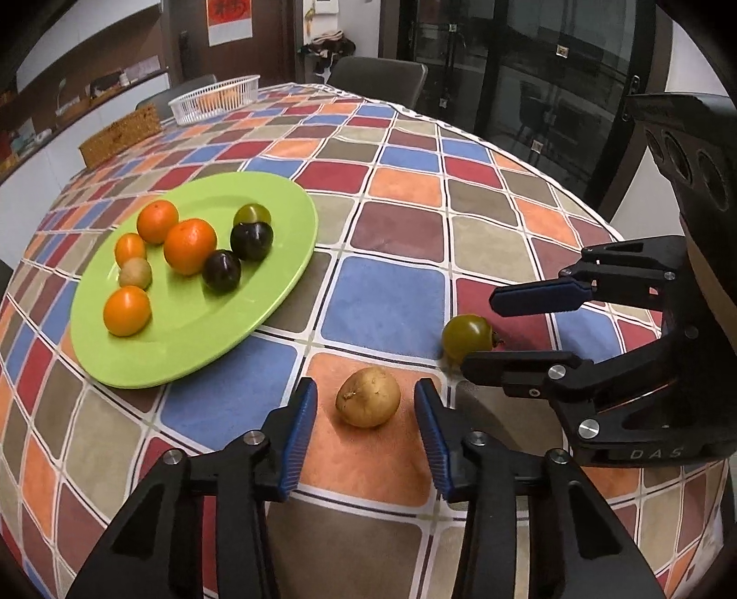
Judging by eye, the spot at column 405, row 439 is 12.3 centimetres from the camera.
From the viewpoint of this photo, the spot at column 272, row 194 is 21.3 centimetres away.
Measured in 3D, the distance from the spot at column 130, row 407 to the spot at column 541, row 259 is 32.0 centimetres.
The distance from the camera to the spot at column 541, row 259 is 20.5 centimetres.
